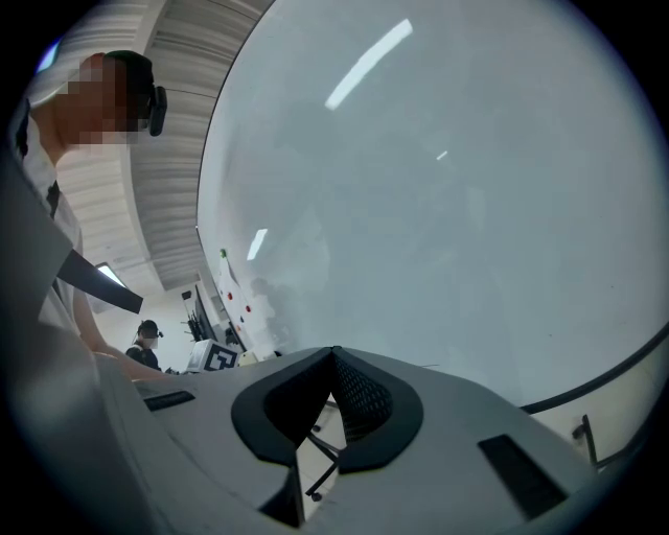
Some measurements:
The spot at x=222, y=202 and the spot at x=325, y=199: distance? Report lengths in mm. 411 mm.
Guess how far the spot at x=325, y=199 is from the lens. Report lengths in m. 0.174 m.
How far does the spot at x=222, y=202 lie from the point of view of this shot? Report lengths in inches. 15.6 in.
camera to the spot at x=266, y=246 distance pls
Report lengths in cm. 28.5 cm.
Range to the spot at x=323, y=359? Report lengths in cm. 8.6 cm.
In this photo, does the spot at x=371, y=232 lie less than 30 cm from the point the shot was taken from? Yes.
